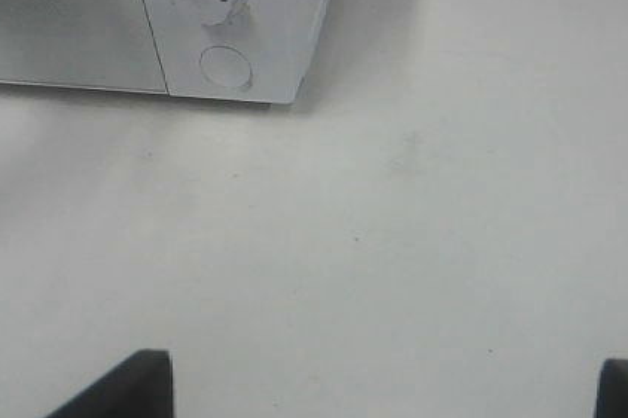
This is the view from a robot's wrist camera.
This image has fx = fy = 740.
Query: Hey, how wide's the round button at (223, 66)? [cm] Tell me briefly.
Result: Approximately 3.4 cm.
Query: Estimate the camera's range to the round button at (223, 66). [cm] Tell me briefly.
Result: It's 51.2 cm away.
